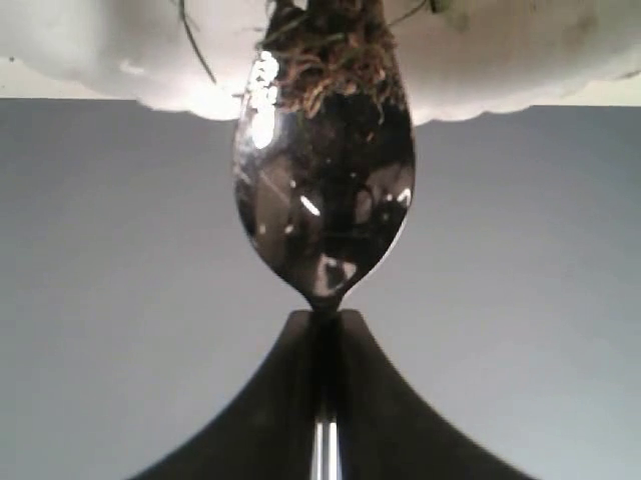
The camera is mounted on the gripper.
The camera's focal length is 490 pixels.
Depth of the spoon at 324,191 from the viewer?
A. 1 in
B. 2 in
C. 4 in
C
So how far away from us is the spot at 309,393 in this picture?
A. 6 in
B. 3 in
B
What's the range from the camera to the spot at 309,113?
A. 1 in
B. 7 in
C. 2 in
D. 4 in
D
